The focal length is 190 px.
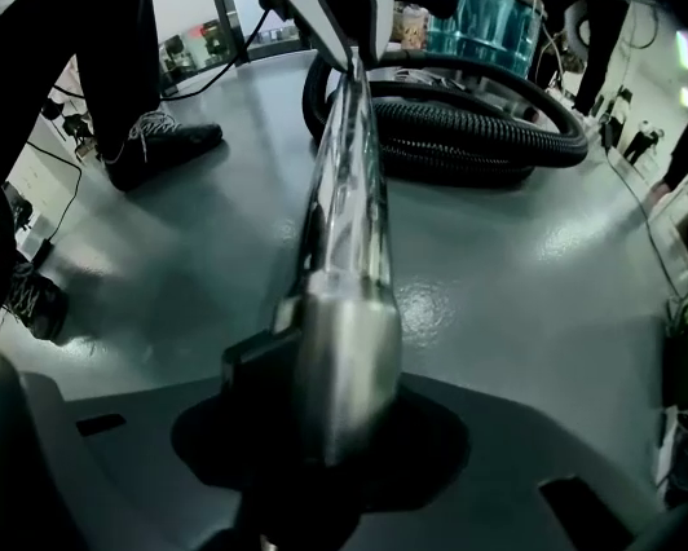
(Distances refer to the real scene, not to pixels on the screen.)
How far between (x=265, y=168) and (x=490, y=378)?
357 millimetres

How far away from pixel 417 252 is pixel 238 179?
0.259 metres

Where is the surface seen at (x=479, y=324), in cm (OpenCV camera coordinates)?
(11.8, 4.2, 15.4)

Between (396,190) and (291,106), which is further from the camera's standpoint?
(291,106)

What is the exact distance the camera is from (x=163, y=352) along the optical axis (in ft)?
0.435

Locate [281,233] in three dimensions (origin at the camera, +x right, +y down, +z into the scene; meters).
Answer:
(-0.065, -0.045, 0.195)

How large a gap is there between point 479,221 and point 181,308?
33.4cm

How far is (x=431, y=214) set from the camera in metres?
0.204

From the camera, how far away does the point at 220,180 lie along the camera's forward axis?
0.242 metres

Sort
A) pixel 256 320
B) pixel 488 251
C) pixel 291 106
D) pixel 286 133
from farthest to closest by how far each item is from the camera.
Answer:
pixel 291 106
pixel 286 133
pixel 488 251
pixel 256 320

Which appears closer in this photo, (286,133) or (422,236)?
(422,236)

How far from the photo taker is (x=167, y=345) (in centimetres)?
13.6

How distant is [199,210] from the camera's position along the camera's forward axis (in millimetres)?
214

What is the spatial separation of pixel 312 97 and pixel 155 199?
0.301 m

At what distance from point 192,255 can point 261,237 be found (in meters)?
0.087

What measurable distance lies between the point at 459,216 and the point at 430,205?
0.037 m

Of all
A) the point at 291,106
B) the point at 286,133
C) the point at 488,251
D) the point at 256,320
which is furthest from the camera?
the point at 291,106

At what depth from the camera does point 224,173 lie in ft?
0.822

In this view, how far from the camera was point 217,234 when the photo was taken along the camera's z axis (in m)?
0.195

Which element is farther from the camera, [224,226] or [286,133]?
[286,133]

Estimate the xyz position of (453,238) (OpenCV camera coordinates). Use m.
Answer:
(0.114, -0.038, 0.191)

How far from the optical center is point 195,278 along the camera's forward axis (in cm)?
16.8

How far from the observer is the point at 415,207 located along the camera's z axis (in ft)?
0.680
